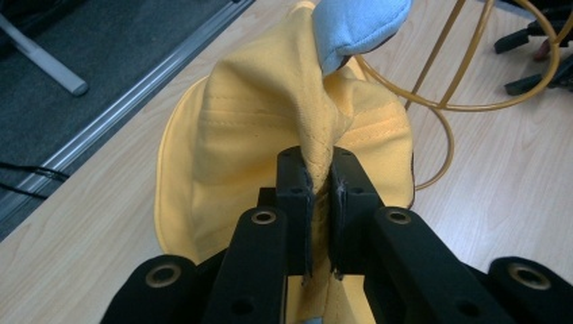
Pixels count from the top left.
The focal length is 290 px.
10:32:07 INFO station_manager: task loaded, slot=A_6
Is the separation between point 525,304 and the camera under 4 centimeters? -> No.
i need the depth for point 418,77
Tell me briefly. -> Close to 43.7 centimeters.
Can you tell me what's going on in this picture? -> A black gripper is pinching a yellow fabric item that looks like a hat with a blue padded piece, above a light wooden surface with a yellow wire stand nearby.
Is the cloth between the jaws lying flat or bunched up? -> It is bunched up into a fold.
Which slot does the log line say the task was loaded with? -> Slot A_6
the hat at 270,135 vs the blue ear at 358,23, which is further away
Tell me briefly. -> The hat, it's more distant.
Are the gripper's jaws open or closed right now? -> They are closed on a fold of fabric.
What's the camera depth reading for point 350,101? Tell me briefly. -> Roughly 13.9 centimeters from the viewpoint.
